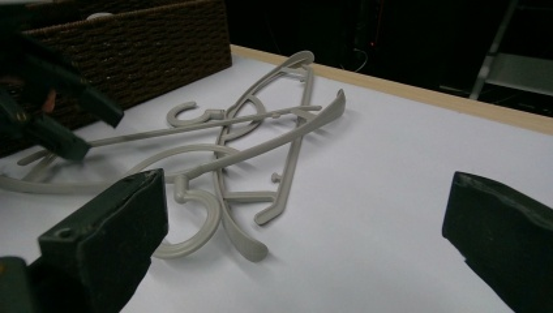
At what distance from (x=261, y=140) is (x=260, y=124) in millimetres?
35

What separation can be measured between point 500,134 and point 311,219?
254 mm

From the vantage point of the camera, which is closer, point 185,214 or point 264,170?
point 185,214

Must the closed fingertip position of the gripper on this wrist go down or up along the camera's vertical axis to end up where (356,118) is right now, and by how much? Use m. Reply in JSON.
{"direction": "up", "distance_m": 0.057}

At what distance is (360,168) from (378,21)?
1596 mm

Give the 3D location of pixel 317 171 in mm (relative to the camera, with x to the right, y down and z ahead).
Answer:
(43, 16, 295)

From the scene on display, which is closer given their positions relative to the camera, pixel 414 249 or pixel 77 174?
pixel 414 249

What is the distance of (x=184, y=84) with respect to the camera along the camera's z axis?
0.481m

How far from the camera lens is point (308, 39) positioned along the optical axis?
4.831 feet

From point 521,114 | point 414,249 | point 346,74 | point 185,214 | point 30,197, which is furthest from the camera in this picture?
point 346,74

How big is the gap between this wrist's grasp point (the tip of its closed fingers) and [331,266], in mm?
128

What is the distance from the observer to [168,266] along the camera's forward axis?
0.219m

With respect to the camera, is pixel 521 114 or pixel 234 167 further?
pixel 521 114

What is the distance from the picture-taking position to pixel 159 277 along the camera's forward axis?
0.212 meters

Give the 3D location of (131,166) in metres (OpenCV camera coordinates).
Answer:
(-0.164, 0.011, 0.320)

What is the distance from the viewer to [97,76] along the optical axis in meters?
0.379

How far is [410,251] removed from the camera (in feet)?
0.709

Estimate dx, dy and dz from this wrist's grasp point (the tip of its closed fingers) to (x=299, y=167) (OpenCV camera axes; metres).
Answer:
(0.016, 0.005, 0.189)

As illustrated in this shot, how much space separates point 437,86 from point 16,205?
1.590 m

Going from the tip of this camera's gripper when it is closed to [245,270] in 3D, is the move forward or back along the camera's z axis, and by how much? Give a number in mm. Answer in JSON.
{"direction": "forward", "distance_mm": 100}

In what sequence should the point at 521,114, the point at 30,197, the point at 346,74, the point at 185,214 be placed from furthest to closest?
the point at 346,74, the point at 521,114, the point at 30,197, the point at 185,214

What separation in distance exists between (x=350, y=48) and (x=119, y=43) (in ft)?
4.943

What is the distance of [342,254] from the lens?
21.8 centimetres

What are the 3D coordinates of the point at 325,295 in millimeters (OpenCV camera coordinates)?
(34, 96, 194)

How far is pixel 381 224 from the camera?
23.7cm

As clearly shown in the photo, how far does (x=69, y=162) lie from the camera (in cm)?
33.4

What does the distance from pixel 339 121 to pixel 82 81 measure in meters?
0.286
